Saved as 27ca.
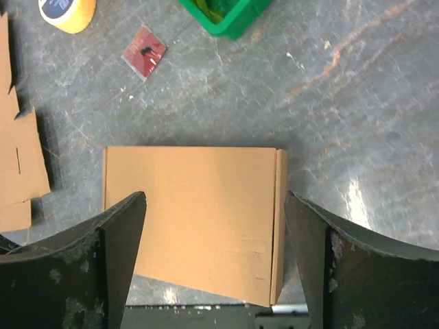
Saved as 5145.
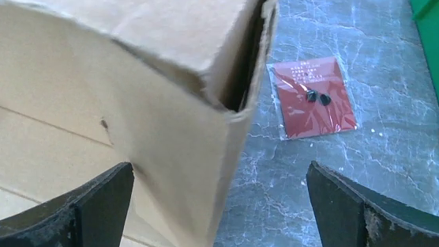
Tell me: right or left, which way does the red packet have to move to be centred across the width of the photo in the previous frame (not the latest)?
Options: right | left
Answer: right
